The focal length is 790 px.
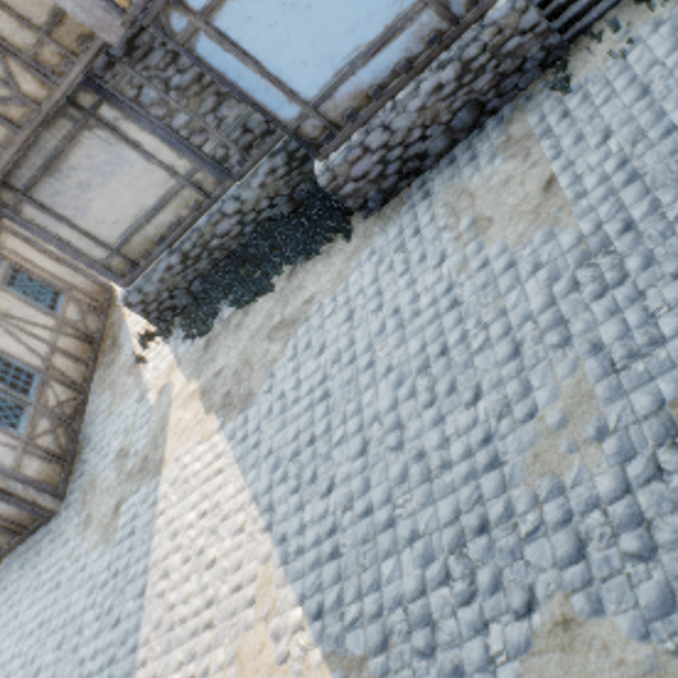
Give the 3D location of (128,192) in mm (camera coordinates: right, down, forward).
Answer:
(-3433, -2397, 12329)

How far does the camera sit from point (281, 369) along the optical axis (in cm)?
1059

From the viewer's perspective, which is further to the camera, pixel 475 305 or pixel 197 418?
pixel 197 418

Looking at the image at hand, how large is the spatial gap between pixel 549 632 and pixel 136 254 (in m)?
9.41

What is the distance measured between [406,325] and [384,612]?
3.07m

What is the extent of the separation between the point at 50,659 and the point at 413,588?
22.3 feet

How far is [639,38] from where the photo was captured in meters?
8.35

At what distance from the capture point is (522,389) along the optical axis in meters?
7.36

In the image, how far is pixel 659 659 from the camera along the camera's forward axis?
217 inches

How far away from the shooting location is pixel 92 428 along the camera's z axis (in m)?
14.5

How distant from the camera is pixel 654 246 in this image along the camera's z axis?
6984 mm

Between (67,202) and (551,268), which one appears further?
(67,202)

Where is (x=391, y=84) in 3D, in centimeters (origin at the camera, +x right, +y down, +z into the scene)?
(64, -320, 957)

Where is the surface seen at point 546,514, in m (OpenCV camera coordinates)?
(1.61, 1.34, 6.60)

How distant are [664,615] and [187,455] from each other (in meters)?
7.18

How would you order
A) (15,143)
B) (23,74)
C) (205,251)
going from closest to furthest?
(23,74)
(15,143)
(205,251)

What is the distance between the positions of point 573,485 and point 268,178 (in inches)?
285

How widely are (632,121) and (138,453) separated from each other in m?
8.67

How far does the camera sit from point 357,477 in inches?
333

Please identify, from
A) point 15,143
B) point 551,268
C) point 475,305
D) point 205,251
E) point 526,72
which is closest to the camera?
point 551,268

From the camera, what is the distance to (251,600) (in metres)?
8.81

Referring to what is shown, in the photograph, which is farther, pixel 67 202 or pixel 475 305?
pixel 67 202

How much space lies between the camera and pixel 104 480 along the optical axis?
13053mm
